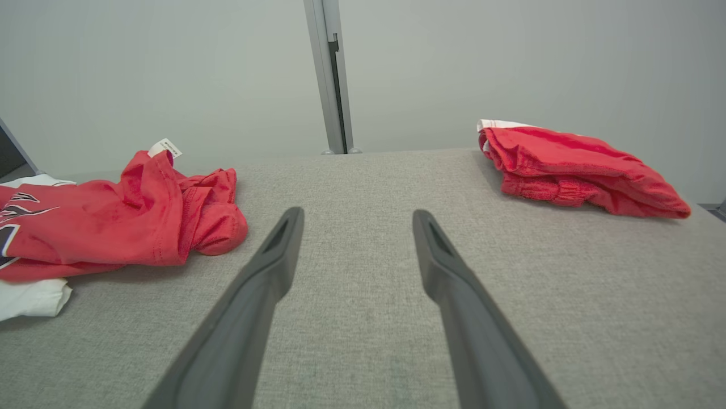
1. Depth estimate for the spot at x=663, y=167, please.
63.9 centimetres.
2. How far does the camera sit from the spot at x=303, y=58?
58.7 centimetres.
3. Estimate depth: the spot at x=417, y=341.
16.3 centimetres.
